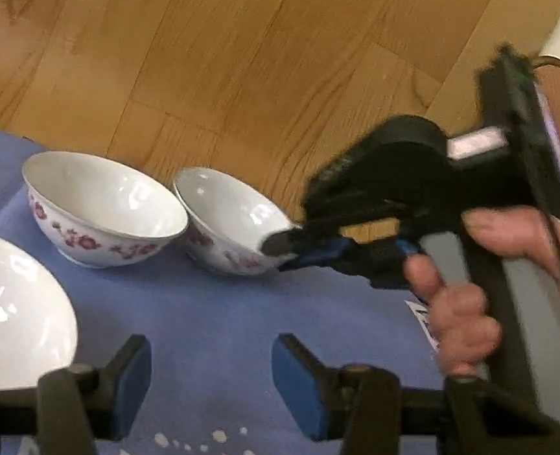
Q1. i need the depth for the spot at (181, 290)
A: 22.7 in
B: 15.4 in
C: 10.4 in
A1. C

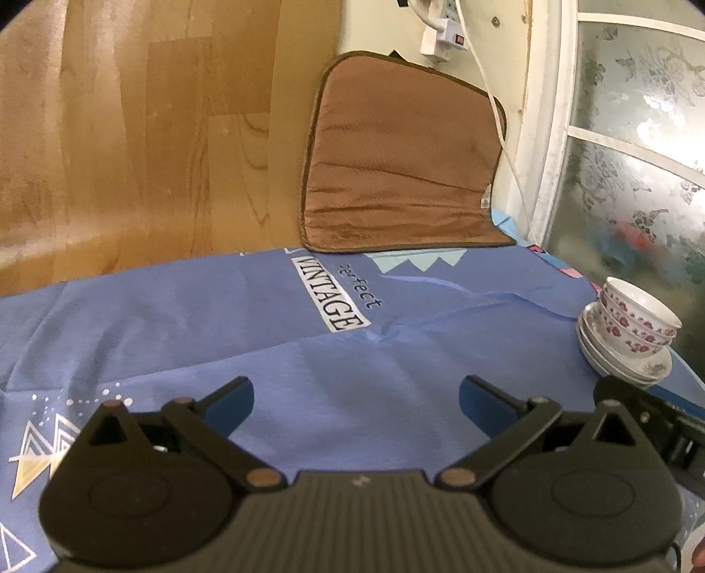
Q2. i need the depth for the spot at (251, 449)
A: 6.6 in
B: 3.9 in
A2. A

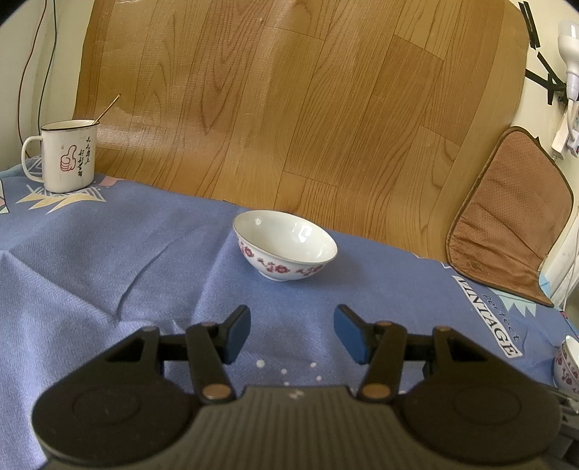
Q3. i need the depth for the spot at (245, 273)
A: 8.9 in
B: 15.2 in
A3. A

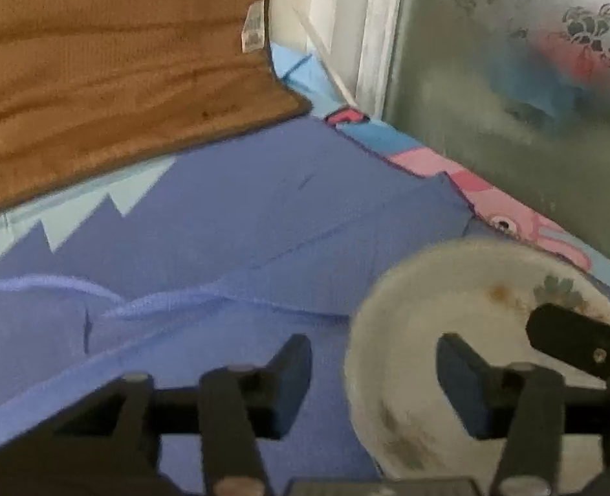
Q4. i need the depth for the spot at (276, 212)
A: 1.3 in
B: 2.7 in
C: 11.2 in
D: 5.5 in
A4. C

